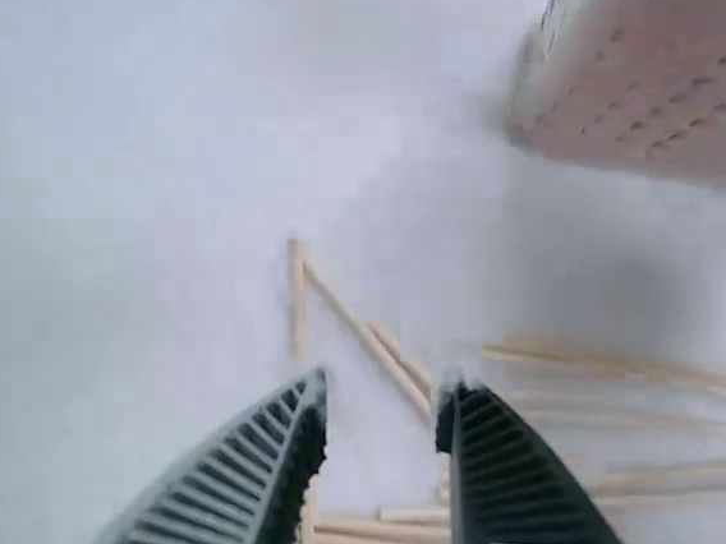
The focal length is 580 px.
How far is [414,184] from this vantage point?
252 millimetres

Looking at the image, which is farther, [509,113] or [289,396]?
[509,113]

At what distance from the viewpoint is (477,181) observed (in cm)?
25.2

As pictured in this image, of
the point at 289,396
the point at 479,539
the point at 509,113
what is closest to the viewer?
the point at 479,539

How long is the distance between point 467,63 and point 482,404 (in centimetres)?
17.6

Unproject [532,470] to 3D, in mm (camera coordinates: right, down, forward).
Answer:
(29, 34, 101)

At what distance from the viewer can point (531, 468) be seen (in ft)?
0.33

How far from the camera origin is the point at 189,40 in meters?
0.26

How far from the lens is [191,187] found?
0.837ft

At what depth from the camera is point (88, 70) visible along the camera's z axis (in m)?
0.26

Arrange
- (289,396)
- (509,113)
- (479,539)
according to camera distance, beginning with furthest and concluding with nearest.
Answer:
(509,113), (289,396), (479,539)

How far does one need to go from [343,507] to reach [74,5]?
256 mm

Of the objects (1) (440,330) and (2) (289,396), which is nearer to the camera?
(2) (289,396)

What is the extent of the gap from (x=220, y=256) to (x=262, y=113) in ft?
0.21

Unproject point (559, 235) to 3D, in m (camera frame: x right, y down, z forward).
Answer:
(0.084, -0.016, 0.252)

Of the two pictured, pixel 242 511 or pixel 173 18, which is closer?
pixel 242 511

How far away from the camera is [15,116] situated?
26.0cm

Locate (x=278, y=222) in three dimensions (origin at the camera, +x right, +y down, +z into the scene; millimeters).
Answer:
(-37, -22, 253)

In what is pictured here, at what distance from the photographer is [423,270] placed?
252 mm

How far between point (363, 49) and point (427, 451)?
0.584 feet

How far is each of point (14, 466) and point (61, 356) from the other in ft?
0.18

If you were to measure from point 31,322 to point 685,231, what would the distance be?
0.29 meters

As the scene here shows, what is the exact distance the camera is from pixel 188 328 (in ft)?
0.84
